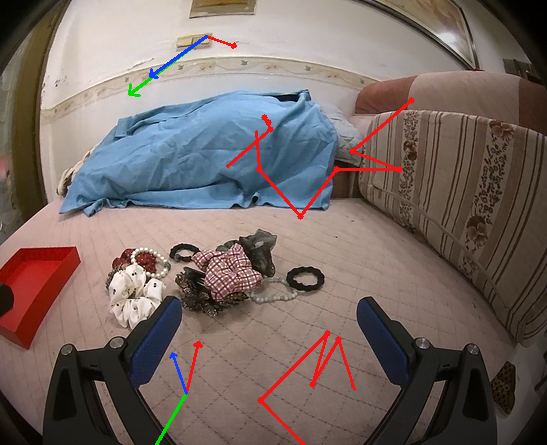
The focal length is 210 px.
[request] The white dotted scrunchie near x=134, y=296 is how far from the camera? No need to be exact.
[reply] Roughly 221 mm.
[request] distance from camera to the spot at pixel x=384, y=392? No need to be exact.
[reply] Roughly 145 mm.
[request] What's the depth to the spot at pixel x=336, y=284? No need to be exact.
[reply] Roughly 307 mm.
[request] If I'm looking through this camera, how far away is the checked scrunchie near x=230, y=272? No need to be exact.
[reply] Roughly 230 mm.
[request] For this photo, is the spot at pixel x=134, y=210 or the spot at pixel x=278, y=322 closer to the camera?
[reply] The spot at pixel x=278, y=322.
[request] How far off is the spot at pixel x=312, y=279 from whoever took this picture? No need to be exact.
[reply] Roughly 319 mm.
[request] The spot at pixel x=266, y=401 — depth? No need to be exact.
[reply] Roughly 149 mm.
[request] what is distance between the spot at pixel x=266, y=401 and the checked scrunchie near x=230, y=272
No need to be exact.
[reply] Roughly 143 mm.
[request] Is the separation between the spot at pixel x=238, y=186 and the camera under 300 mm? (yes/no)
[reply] No.
